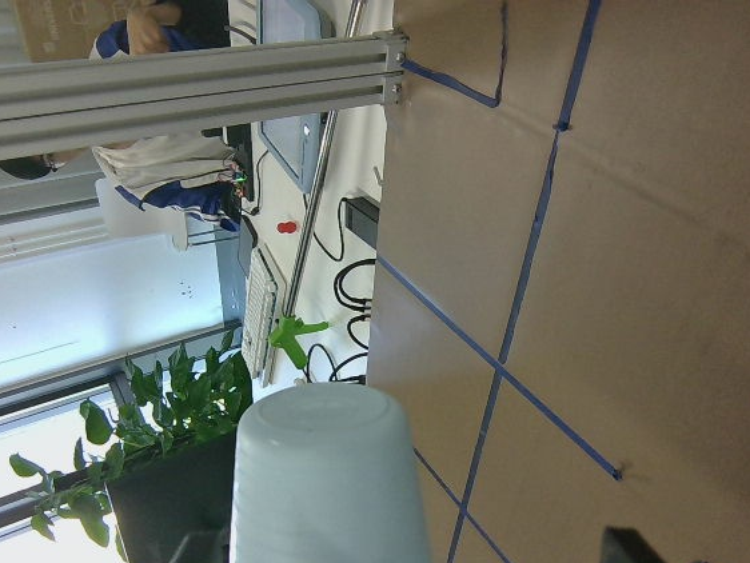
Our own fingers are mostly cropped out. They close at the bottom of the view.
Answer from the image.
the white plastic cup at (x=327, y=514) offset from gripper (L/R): 0.9 inches to the left
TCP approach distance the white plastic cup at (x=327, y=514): 1.4 inches
